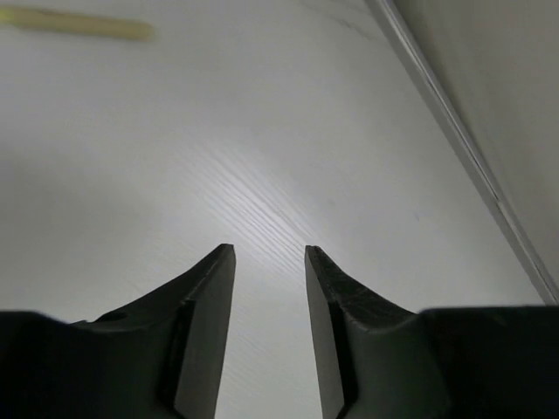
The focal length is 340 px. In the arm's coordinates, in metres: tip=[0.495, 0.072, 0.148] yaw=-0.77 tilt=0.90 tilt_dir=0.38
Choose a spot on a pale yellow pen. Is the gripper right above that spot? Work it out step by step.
Pale yellow pen: pixel (26, 17)
Spot straight below the gripper: (198, 222)
Gap right in the picture: about -0.101 m
Gap up in the picture: about 0.131 m
Picture right, in the arm's axes = (cos(yaw), sin(yaw)) = (cos(-0.77), sin(-0.77)) = (0.718, -0.696)
Picture up, in the arm's axes = (-sin(yaw), cos(yaw)) = (0.696, 0.718)
Move = gap right * picture right + gap up * picture up = -0.101 * (0.718, -0.696) + 0.131 * (0.696, 0.718) = (0.019, 0.164) m
Goal = tip + move = (0.495, 0.072) + (0.019, 0.164) = (0.514, 0.236) m
Length of the move = sqrt(0.019^2 + 0.164^2) = 0.165 m
Lined up (within 0.02 m)? 0.165 >= 0.02, so no
